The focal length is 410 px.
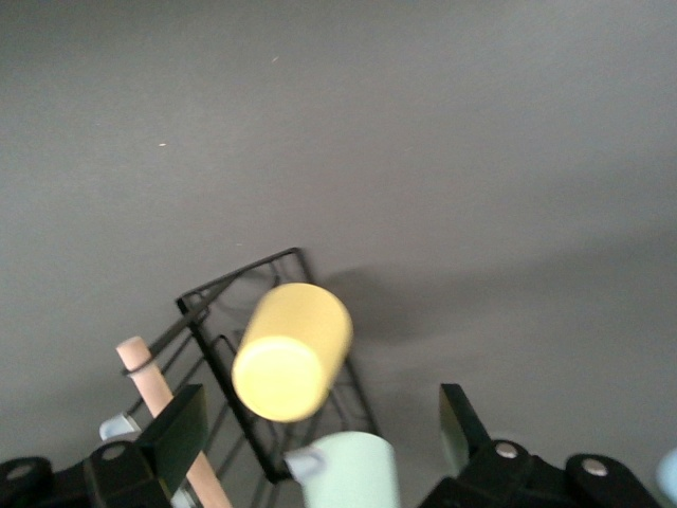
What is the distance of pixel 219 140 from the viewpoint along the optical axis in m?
0.369

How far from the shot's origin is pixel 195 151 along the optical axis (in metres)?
0.373

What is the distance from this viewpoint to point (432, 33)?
1.100ft

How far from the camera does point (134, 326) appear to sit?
420mm

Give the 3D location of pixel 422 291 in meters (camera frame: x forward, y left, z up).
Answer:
(0.390, -0.077, -0.034)

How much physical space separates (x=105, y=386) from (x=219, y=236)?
0.218m

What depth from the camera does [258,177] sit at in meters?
0.375

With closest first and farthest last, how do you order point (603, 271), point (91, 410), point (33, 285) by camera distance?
point (603, 271) < point (33, 285) < point (91, 410)

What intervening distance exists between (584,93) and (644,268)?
16.7cm

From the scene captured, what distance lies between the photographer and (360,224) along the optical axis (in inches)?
14.91

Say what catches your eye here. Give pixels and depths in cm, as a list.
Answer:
- yellow cup [291, 351]: 24.1 cm

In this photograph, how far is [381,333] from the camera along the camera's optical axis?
0.403 m

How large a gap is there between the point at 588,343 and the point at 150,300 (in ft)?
1.418

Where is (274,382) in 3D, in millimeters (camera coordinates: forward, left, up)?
(245, 40, -76)

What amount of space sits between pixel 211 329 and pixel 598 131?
0.400 meters

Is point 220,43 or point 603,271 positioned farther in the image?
point 603,271

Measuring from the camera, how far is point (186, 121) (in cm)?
36.7
